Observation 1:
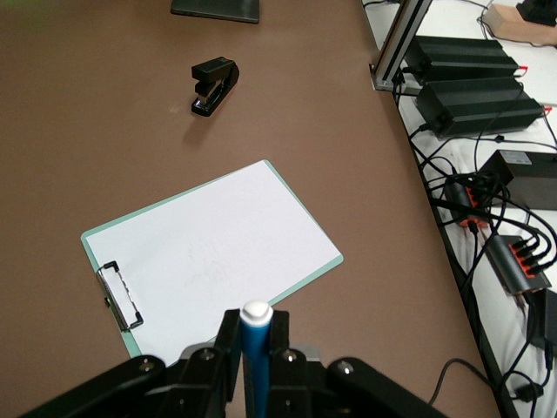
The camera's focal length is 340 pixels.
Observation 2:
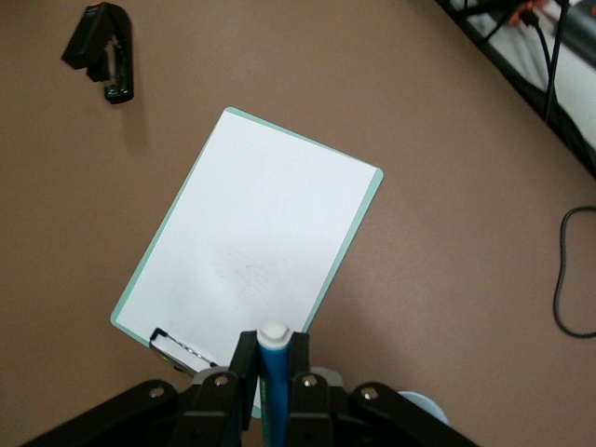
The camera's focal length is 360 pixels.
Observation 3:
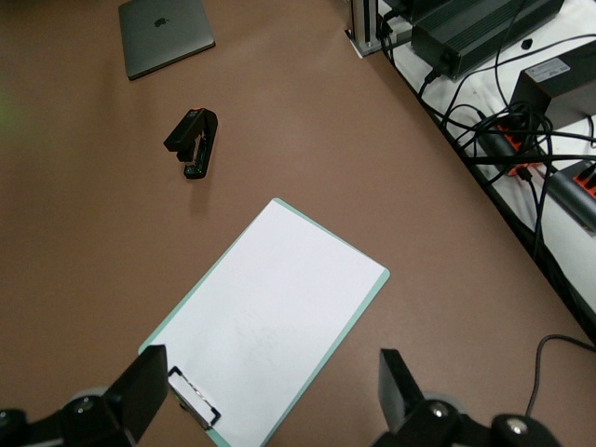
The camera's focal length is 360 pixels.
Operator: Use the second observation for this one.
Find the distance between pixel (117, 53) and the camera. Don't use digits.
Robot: forty-nine centimetres
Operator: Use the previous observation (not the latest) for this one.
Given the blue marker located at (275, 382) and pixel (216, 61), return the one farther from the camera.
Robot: pixel (216, 61)
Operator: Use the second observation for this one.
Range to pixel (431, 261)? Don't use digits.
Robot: thirty-nine centimetres
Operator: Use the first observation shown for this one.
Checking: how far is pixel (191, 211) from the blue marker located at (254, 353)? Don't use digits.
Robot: thirty-eight centimetres
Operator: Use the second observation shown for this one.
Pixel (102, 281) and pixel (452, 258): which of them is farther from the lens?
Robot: pixel (102, 281)
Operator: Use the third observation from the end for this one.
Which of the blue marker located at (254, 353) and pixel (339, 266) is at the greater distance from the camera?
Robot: pixel (339, 266)
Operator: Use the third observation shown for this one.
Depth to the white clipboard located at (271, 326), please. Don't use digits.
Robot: forty-nine centimetres
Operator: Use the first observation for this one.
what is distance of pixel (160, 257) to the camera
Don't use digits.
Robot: forty-six centimetres
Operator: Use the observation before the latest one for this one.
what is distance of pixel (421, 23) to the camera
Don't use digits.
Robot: forty-four centimetres
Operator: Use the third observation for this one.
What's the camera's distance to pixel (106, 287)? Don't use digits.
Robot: fifty-seven centimetres
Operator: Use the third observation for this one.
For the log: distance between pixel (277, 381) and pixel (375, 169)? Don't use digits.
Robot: thirty-five centimetres
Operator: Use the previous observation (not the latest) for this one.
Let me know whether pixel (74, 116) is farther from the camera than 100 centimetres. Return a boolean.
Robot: false
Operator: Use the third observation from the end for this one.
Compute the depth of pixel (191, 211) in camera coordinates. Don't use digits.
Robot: fifty-one centimetres
